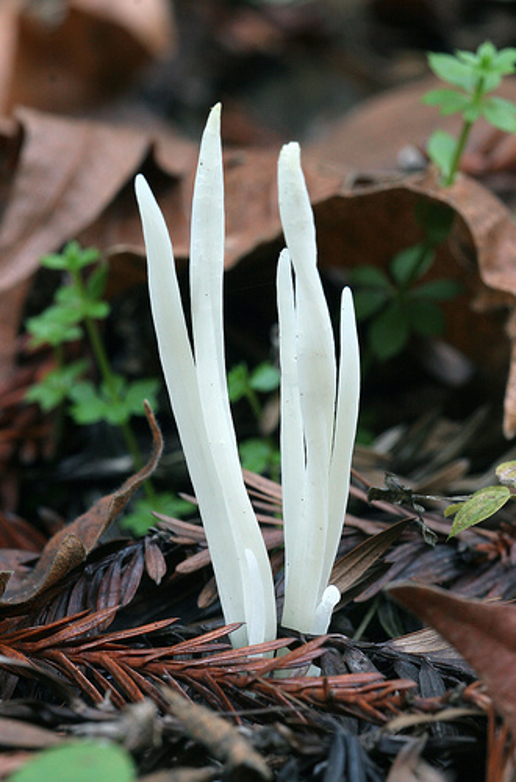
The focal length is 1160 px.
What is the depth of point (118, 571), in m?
0.142
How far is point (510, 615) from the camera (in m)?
0.121
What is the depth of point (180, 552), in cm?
14.6
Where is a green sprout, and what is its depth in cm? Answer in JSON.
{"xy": [75, 380], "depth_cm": 20.0}
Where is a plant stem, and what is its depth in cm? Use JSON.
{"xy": [111, 383], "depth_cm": 18.4}
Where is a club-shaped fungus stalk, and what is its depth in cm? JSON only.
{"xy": [207, 391], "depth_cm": 13.1}
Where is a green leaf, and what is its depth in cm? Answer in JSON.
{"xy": [152, 507], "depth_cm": 17.5}
